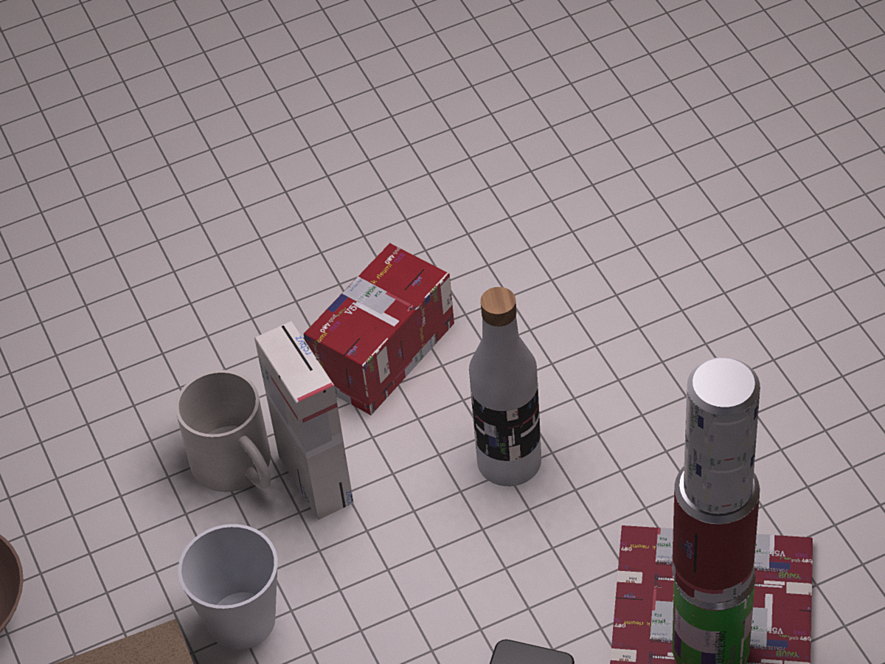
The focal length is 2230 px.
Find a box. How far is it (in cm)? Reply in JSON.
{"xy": [304, 419], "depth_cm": 192.2}
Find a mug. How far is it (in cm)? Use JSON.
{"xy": [220, 415], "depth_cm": 209.3}
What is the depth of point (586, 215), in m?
2.252
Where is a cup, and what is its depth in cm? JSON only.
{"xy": [231, 580], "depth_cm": 197.7}
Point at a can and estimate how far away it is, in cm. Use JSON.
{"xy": [720, 434], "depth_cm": 162.7}
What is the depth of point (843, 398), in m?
2.086
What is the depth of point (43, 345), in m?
2.190
